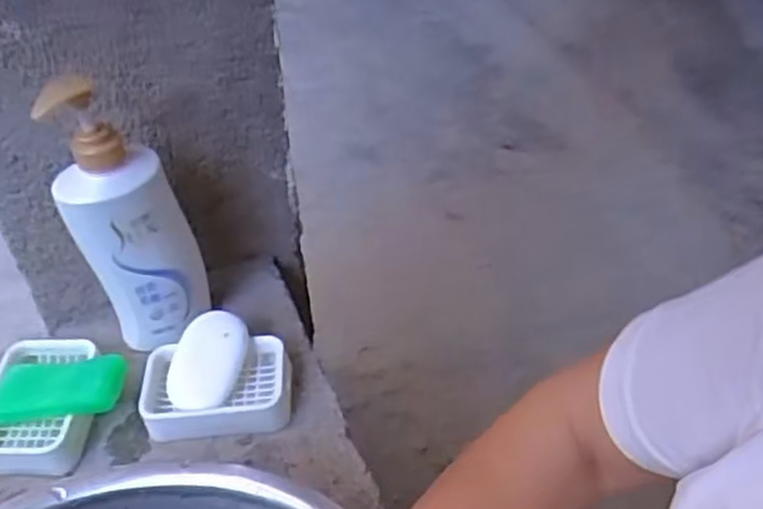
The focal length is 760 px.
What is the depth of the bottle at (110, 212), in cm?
60.8
